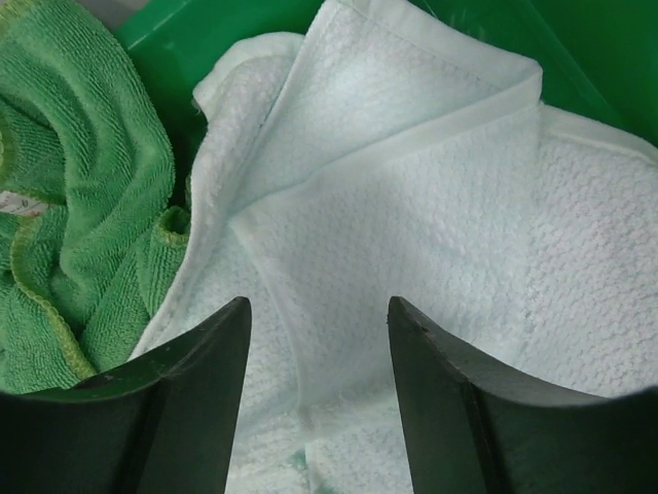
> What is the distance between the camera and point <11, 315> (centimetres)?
Roughly 15.3 cm.
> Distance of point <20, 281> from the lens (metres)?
Roughly 0.156 m.
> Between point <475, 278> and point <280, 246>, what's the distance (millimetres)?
Roughly 83 mm.
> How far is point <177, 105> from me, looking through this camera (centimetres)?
Roughly 17.4 cm.
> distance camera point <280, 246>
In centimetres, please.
Roughly 17.9 cm.
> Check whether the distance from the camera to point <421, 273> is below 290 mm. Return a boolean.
True
